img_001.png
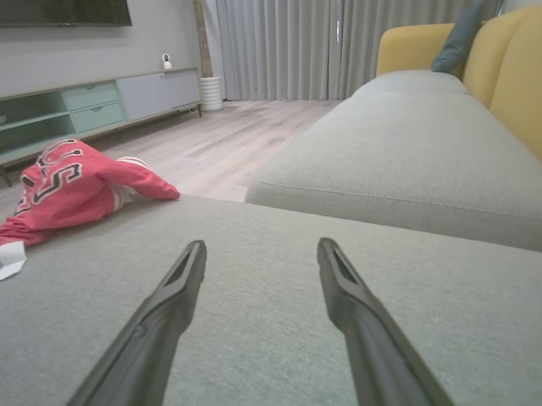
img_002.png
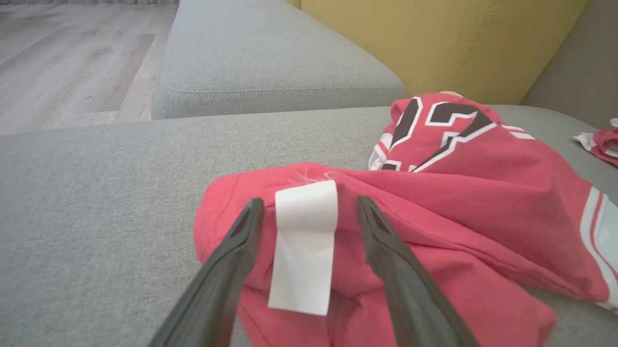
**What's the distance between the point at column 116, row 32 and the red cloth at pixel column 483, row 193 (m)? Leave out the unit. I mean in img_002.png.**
2.49

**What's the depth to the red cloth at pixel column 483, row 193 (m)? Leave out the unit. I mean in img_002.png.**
0.12

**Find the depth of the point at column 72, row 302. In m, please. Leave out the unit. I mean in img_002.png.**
0.12

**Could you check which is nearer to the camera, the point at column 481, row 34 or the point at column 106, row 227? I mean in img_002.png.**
point at column 106, row 227

